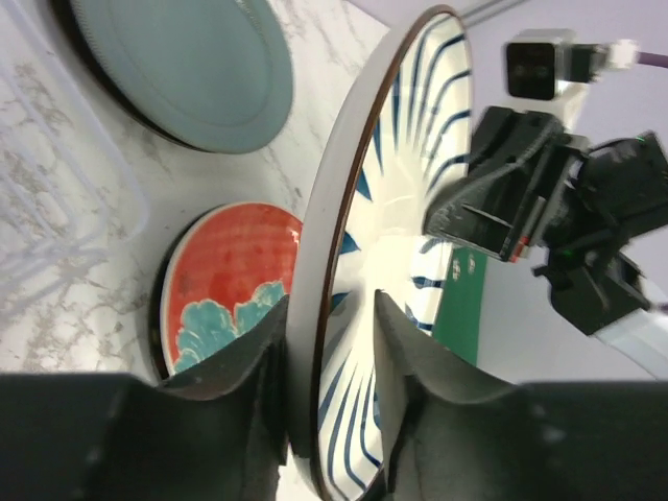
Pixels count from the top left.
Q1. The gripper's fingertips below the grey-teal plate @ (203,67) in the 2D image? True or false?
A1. True.

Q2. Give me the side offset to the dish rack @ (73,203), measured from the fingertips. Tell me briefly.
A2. About 193 mm to the left.

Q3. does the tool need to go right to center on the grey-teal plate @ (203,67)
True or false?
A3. False.

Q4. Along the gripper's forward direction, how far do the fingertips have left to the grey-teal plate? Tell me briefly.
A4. 297 mm along the approach axis.

